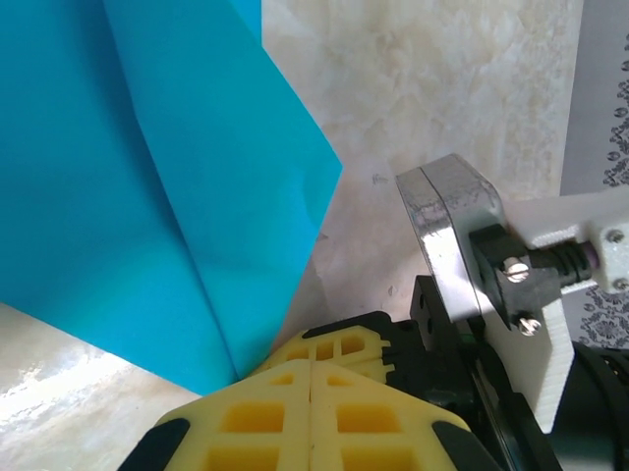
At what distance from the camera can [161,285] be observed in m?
0.126

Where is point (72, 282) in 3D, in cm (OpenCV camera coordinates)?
(-6.5, 1.2, 10.6)

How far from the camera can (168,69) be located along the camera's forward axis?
11.7 cm

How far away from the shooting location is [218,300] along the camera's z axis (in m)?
0.142

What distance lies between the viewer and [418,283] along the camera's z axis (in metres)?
0.163

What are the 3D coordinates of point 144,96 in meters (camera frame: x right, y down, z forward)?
(-0.048, -0.042, 0.114)

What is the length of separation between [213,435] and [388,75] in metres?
0.190

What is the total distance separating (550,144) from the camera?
0.456 metres

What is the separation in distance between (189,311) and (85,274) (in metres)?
0.037

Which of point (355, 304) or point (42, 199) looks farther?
point (355, 304)

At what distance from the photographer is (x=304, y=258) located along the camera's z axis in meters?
0.172

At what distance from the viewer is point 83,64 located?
0.101 meters

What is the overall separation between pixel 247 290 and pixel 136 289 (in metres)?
0.043

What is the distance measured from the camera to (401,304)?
249 millimetres

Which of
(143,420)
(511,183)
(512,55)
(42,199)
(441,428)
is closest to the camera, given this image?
(441,428)

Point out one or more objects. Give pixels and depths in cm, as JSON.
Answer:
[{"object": "paper", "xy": [168, 187], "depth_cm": 12.3}]

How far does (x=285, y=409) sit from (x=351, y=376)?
1.9 cm

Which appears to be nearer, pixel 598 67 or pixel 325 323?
pixel 325 323
